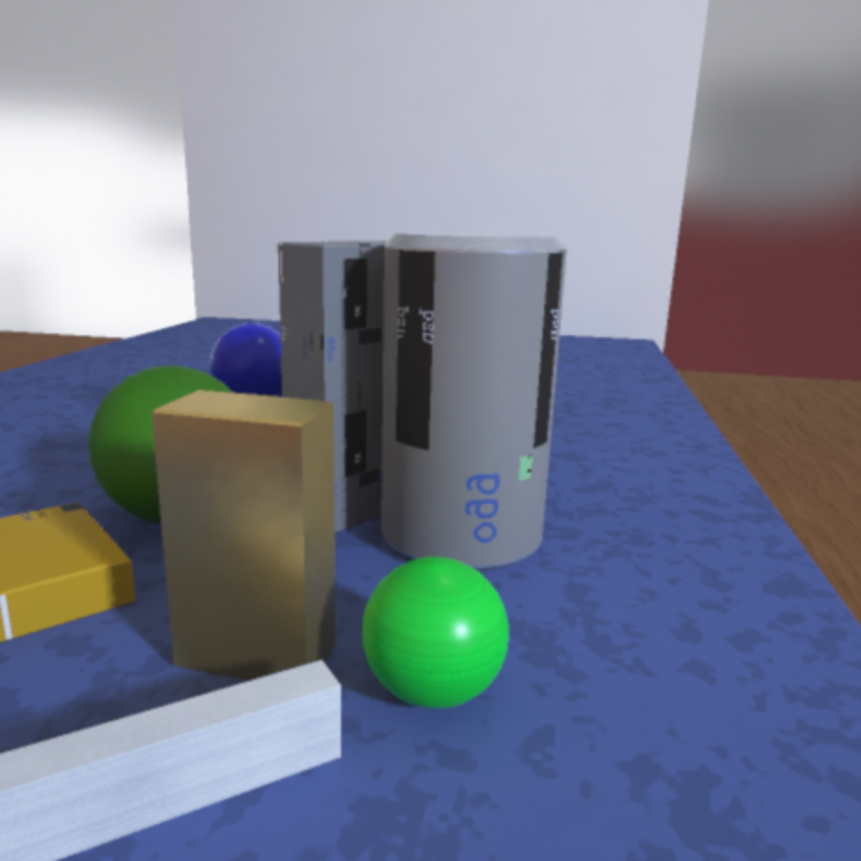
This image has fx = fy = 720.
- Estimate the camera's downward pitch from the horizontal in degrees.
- About 17 deg
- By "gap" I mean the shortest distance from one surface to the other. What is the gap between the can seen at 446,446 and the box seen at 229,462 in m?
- About 0.058 meters
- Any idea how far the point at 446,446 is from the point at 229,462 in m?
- About 0.091 meters
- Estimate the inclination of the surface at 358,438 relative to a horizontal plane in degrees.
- About 90 deg
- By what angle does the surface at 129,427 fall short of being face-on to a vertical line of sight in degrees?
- About 62 deg
